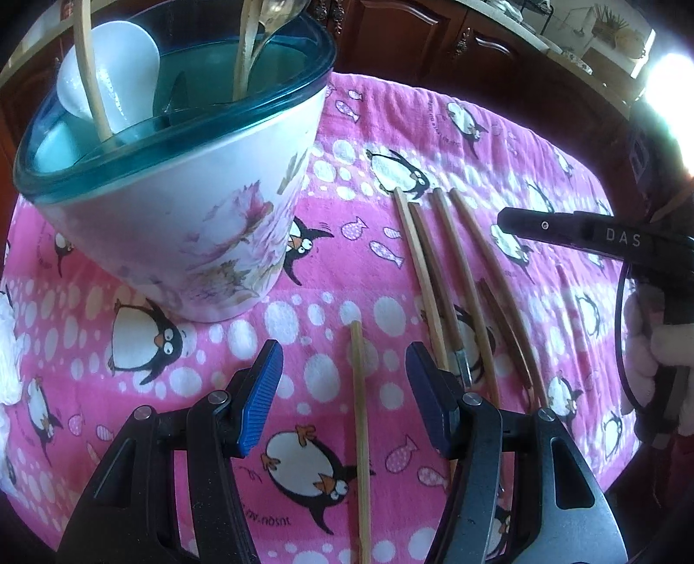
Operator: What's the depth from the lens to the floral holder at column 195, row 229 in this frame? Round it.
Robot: About 6 cm from the camera.
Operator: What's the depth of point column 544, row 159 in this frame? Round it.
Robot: About 25 cm from the camera.
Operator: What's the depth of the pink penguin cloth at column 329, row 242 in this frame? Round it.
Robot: About 17 cm from the camera.
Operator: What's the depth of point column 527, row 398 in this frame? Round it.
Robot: About 14 cm from the camera.
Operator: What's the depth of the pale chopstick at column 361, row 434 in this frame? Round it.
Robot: About 12 cm from the camera.
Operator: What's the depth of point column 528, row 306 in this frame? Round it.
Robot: About 18 cm from the camera.
